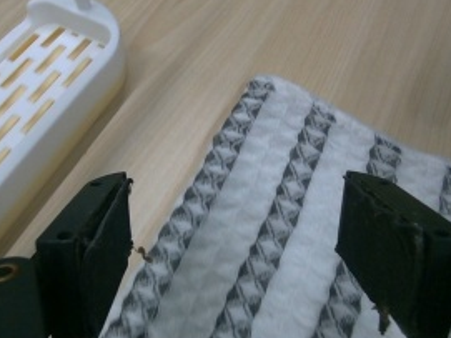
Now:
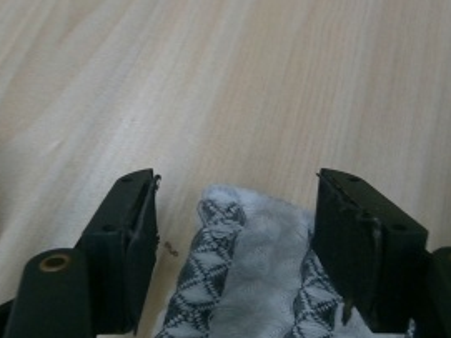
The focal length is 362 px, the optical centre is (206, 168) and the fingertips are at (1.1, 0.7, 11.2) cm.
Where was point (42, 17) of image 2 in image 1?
out of view
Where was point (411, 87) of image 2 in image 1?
[396, 48]
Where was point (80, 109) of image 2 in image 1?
[183, 37]
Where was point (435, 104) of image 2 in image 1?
[411, 58]
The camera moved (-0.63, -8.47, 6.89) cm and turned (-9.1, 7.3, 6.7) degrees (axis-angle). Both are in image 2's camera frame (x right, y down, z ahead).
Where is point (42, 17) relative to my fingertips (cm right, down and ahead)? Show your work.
In image 1: out of view, so can't triangulate
Estimated depth ≈ 13.3 cm
Right of the camera = (x - centre x) · depth / focal length = (42 - 206) · 13.3 / 362 = -6.0 cm
Down from the camera = (y - centre y) · depth / focal length = (17 - 168) · 13.3 / 362 = -5.5 cm
From the fingertips = (right, down, depth) - fingertips = (-6.0, -5.5, 13.3) - (1.1, 0.7, 11.2) = (-7.1, -6.2, 2.1) cm
Is that point where the fingertips would close? no
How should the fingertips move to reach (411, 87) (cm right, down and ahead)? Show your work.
In image 1: (396, 48)
Lens distortion: small
Without the rotation = (396, 48) rotated by (9.1, -7.3, -6.7) degrees = (333, -31)
Parallax in y = -31 - 87 = -118 px
Pixels from centre = -31 - 168 = -199 px
Depth = (focal length · move down - pixels from centre · move ahead) / parallax = (362 · (-8.47) - (-199) · 6.89) / (-118) = (-3066.14 - (-1371.11)) / (-118) = -1695.03 / (-118) = 14.4 cm
Right of the camera ≈ 8.3 cm
Down from the camera ≈ -3.3 cm
From the fingertips = (right, down, depth) - fingertips = (8.3, -3.3, 14.4) - (1.1, 0.7, 11.2) = (7.2, -4.0, 3.2) cm
Is that point where the fingertips would close? no
